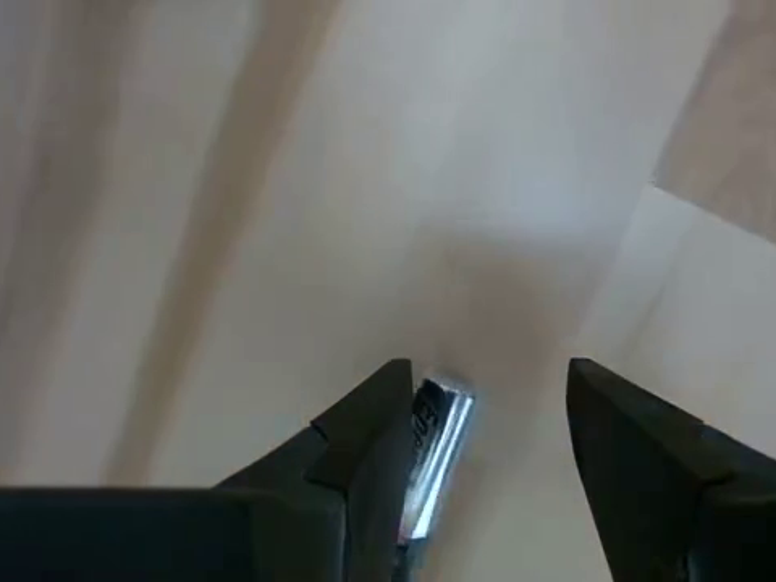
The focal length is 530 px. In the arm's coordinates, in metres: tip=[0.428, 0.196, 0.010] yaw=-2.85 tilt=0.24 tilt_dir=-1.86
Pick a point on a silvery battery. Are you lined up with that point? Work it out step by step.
Silvery battery: pixel (434, 450)
Spot straight below the gripper: (482, 373)
Error right in the picture ≈ -0.011 m
Error up in the picture ≈ -0.016 m
Picture right, in the arm's axes = (cos(yaw), sin(yaw)) = (cos(-2.85), sin(-2.85)) = (-0.958, -0.287)
Picture up, in the arm's axes = (-sin(yaw), cos(yaw)) = (0.287, -0.958)
Move = error right × picture right + error up × picture up = -0.011 × (-0.958, -0.287) + (-0.016) × (0.287, -0.958) = (0.006, 0.018) m
New position = tip + move = (0.428, 0.196) + (0.006, 0.018) = (0.434, 0.214) m
Length of the move = √(0.006² + 0.018²) = 0.019 m
Lined up (within 0.02 m)? 0.019 < 0.02, so yes
